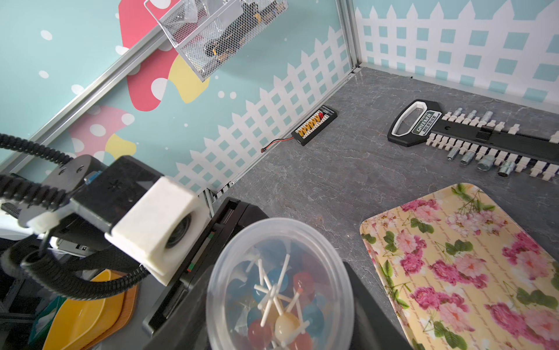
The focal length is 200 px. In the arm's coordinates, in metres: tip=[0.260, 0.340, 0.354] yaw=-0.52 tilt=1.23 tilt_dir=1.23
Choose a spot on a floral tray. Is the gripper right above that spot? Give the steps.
Floral tray: pixel (470, 278)
Where the gripper would land: (370, 335)
Gap right in the picture ~ 0.164 m
Gap up in the picture ~ 0.060 m
Picture right, in the arm's axes = (cos(yaw), sin(yaw)) = (cos(-0.52), sin(-0.52)) = (0.868, -0.497)
Picture up, in the arm's axes = (-sin(yaw), cos(yaw)) = (0.497, 0.868)
Move = gap right * picture right + gap up * picture up = 0.164 * (0.868, -0.497) + 0.060 * (0.497, 0.868) = (0.172, -0.029) m
Goal = tip + move = (0.260, 0.340) + (0.172, -0.029) = (0.432, 0.311) m
Length of the move = sqrt(0.172**2 + (-0.029)**2) = 0.174 m
Lined up (within 0.02 m)? 0.174 >= 0.02, so no
